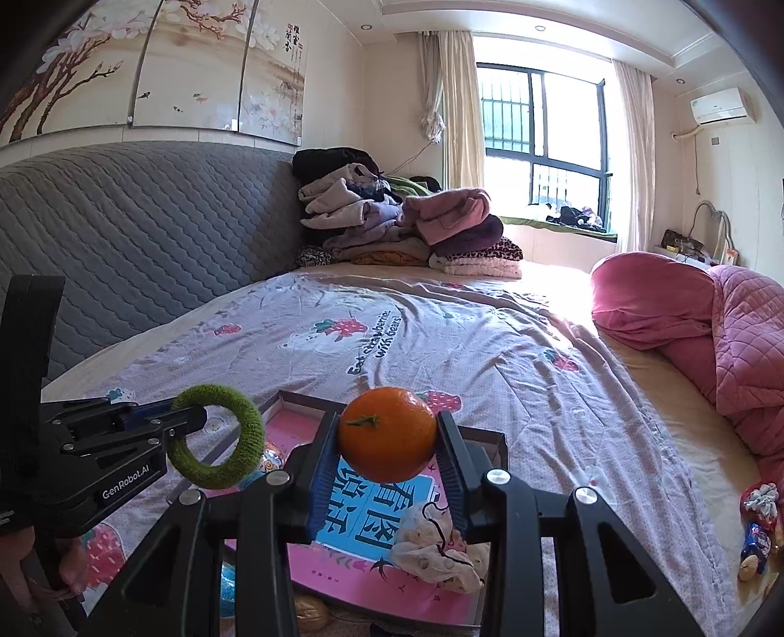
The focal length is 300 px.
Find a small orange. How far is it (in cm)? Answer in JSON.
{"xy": [387, 428], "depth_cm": 10.2}
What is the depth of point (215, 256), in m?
0.869
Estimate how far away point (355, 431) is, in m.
0.104
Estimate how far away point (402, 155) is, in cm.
233.6
